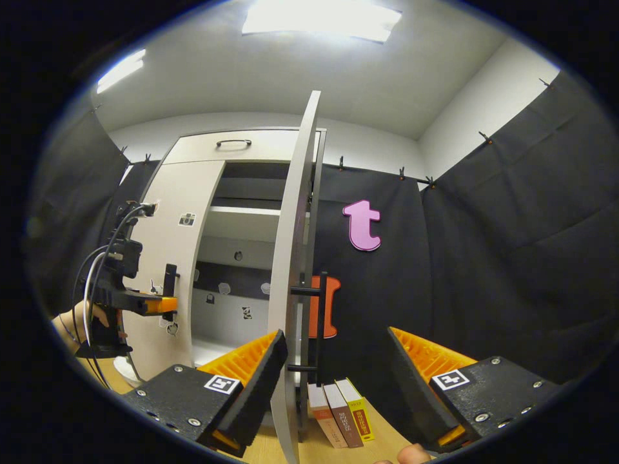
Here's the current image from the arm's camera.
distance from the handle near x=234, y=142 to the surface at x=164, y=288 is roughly 38 centimeters
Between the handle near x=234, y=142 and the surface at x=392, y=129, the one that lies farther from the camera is the surface at x=392, y=129.
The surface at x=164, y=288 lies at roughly 26 centimeters from the camera.
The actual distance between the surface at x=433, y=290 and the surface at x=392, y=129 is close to 189 centimeters.
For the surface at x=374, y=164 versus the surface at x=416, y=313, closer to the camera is the surface at x=416, y=313.
